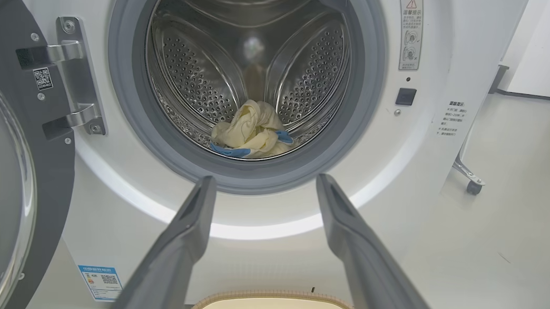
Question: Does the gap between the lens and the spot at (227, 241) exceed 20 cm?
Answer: Yes.

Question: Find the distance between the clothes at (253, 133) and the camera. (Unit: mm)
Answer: 497 mm.

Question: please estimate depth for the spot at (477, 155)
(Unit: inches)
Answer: 46.7 in.

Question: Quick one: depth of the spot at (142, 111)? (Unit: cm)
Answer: 28.5 cm.

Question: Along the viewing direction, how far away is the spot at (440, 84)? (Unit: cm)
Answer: 28.8 cm.

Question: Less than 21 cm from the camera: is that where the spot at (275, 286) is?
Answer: No.

